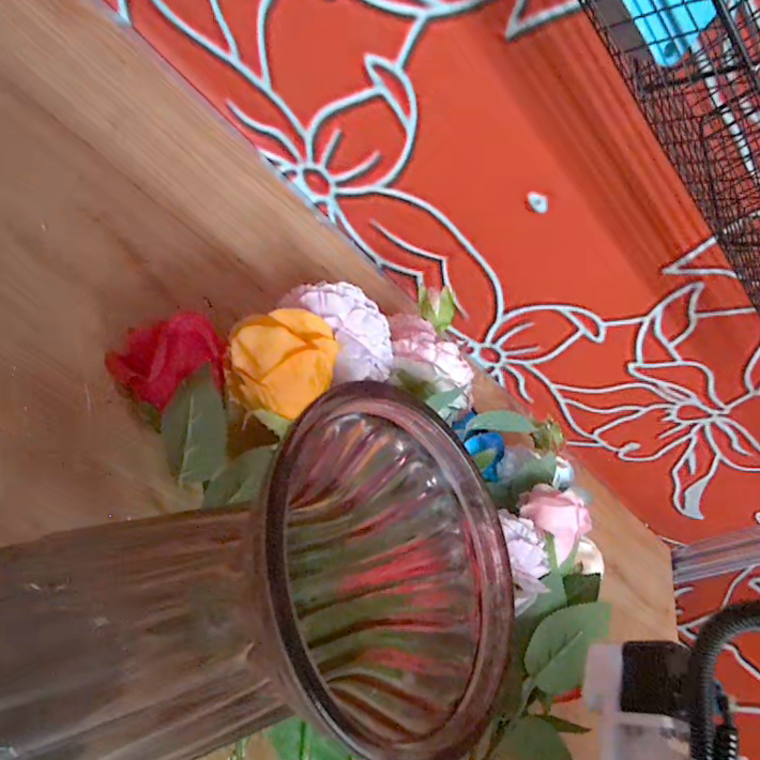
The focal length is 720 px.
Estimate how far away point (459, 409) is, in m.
0.494
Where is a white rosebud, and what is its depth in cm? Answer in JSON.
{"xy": [361, 327], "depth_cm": 44.2}
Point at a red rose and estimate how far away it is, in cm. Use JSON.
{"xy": [168, 349], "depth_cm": 36.4}
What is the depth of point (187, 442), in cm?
36.0
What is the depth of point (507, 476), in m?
0.549
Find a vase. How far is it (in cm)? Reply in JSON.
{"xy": [125, 643], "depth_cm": 21.8}
